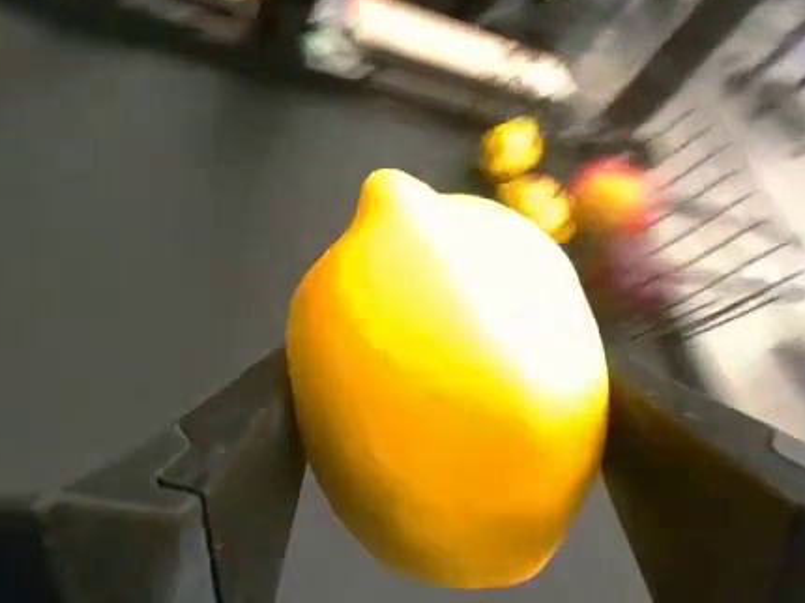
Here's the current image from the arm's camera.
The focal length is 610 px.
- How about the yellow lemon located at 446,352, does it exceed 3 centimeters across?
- yes
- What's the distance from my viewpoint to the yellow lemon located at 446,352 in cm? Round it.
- about 8 centimeters
